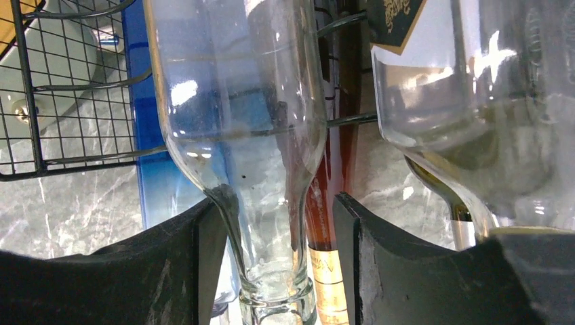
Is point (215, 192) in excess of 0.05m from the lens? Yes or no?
yes
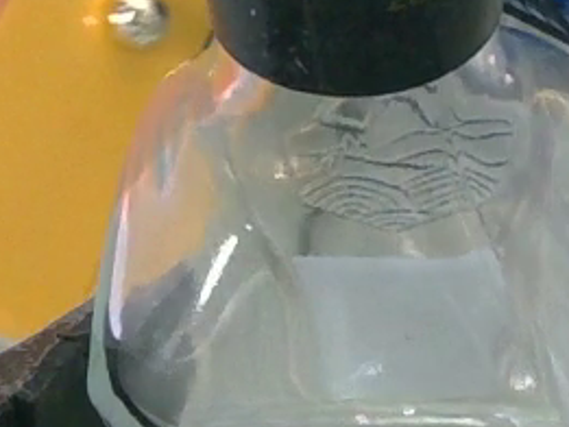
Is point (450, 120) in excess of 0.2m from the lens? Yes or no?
no
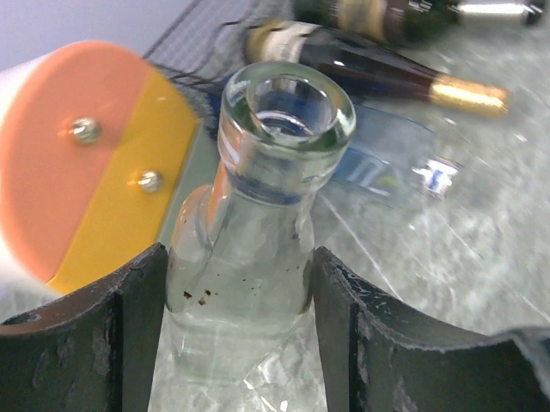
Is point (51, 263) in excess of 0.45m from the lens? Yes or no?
no
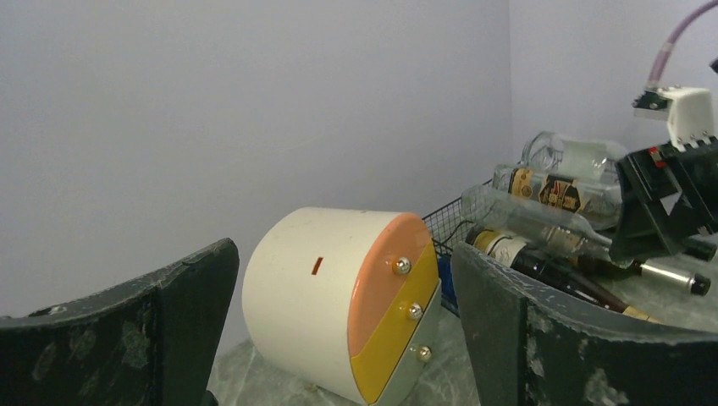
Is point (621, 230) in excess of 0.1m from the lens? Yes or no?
yes
